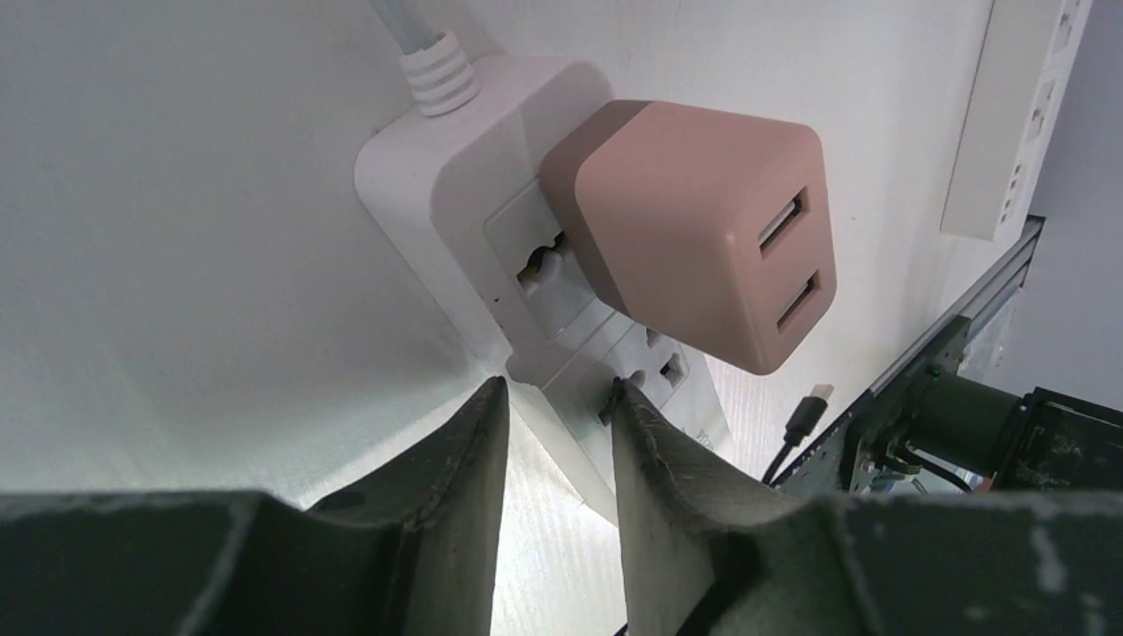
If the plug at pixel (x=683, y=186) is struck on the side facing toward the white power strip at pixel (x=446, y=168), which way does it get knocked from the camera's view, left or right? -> Right
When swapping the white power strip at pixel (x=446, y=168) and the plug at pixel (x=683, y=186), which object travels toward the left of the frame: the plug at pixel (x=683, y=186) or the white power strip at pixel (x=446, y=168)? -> The plug
